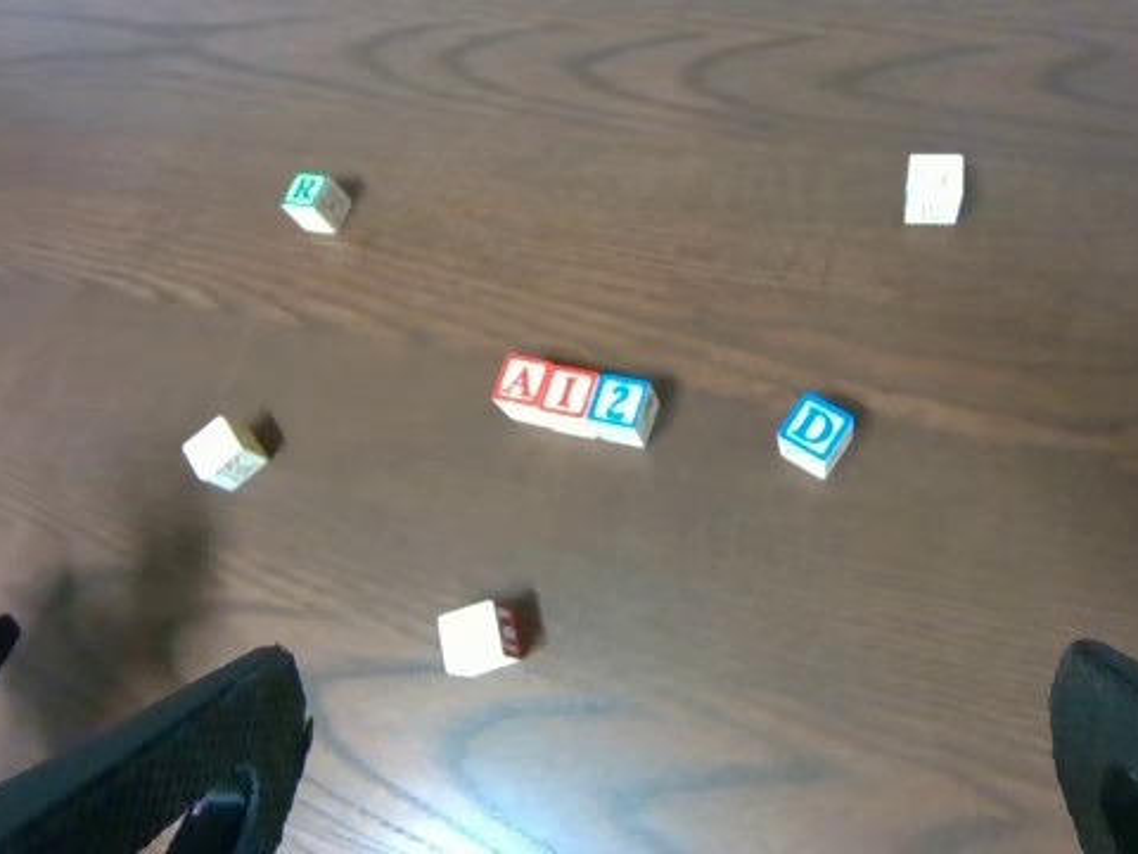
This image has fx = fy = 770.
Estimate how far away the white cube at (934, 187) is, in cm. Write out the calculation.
Actual size ≈ 3.9 cm
Edges: (934, 155), (934, 224)
Apparent size = 224 − 155 = 69 px
Distance from the camera = focal length × actual size ÷ apparent size = 770 × 3.9 ÷ 69 = 43.5 cm
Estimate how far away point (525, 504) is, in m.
0.452
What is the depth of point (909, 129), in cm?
50.0
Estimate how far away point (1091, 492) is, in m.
0.393
